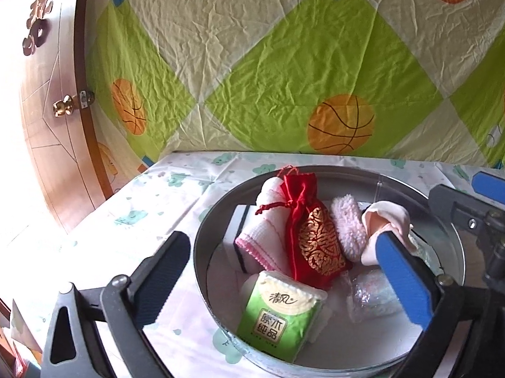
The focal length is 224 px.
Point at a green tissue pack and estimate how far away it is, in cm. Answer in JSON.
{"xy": [279, 314], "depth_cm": 12.9}
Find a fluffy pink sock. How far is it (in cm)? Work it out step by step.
Position in the image: (348, 227)
Endpoints: (336, 232), (364, 224)
Span in the image = sqrt((364 - 336)^2 + (232 - 224)^2) = 29 px
Physical span: about 2.7 cm
Depth = focal length * physical span / span in the image = 224 * 2.7 / 29 = 20.9 cm
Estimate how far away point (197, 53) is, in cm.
41.6
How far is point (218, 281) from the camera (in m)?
0.201
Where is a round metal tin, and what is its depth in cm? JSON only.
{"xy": [206, 238], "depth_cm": 20.7}
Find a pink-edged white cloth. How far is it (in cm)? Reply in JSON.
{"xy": [266, 227], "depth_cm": 18.9}
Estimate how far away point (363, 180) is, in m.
0.306
